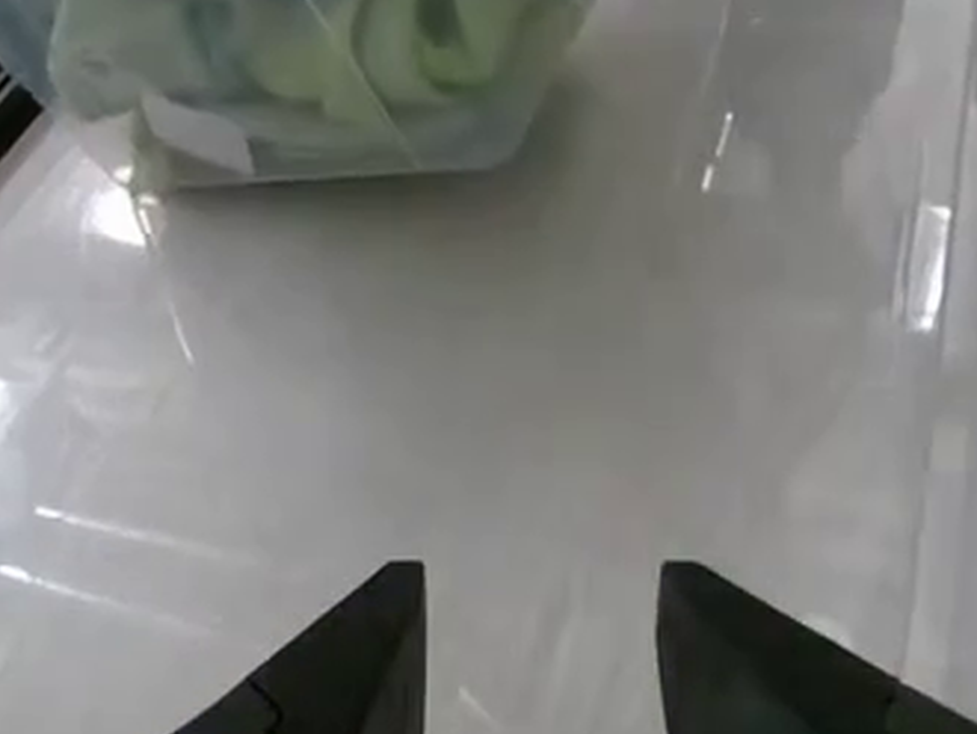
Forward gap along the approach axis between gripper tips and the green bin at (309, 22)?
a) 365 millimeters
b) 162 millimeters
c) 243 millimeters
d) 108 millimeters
c) 243 millimeters

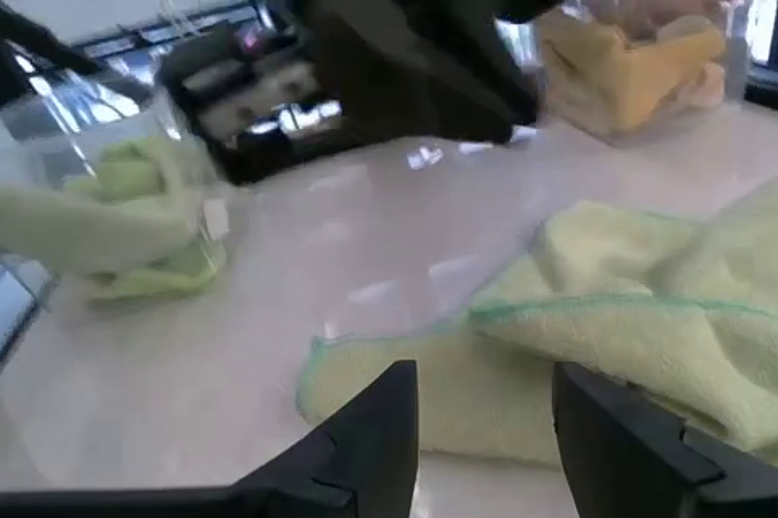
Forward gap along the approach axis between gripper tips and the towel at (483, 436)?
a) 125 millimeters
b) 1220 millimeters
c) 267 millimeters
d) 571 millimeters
a) 125 millimeters

